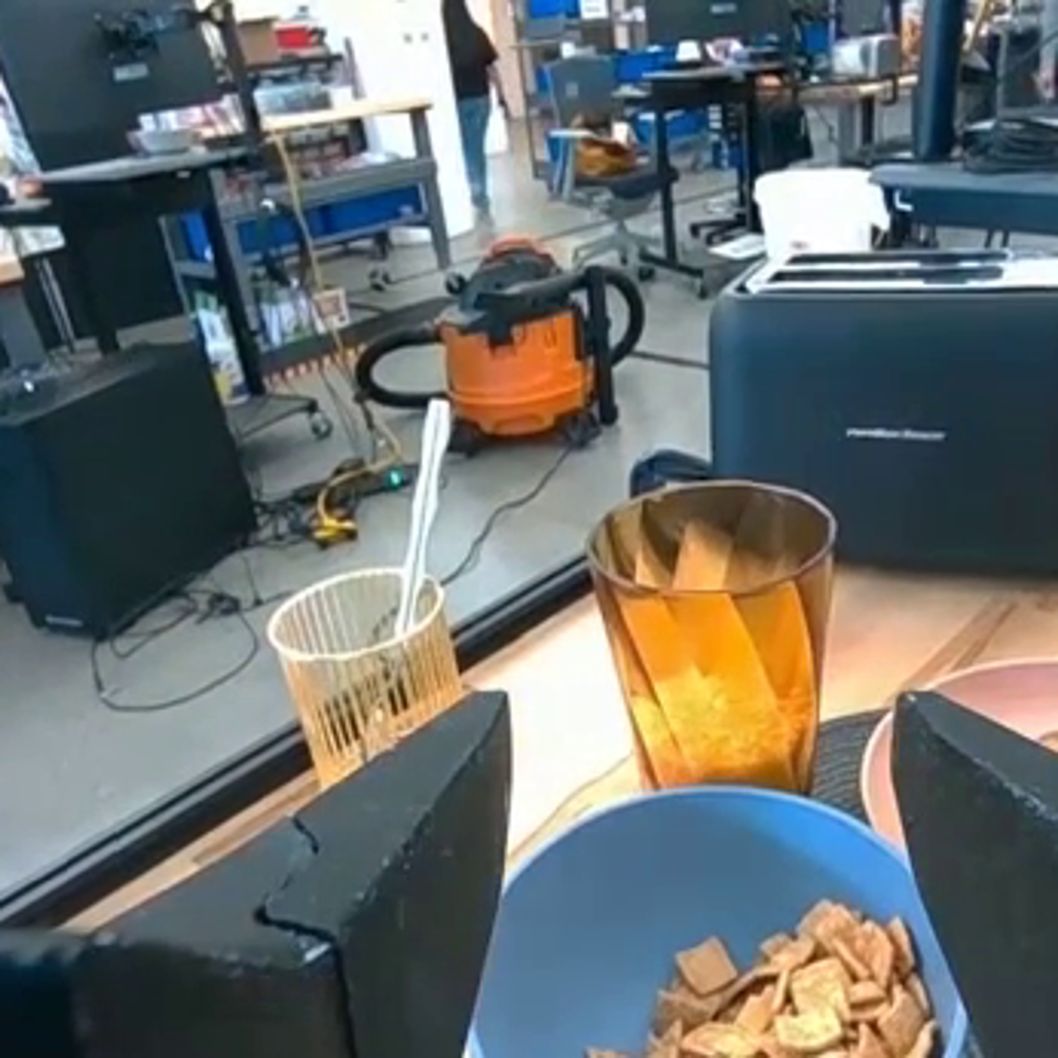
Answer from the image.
Taking min over x of the image's centre point and the bowl located at [689, 866], which would be picked, the centre or the object?
the centre

To centre the amber tumbler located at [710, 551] in the photo, should the camera be panned right or left?
right

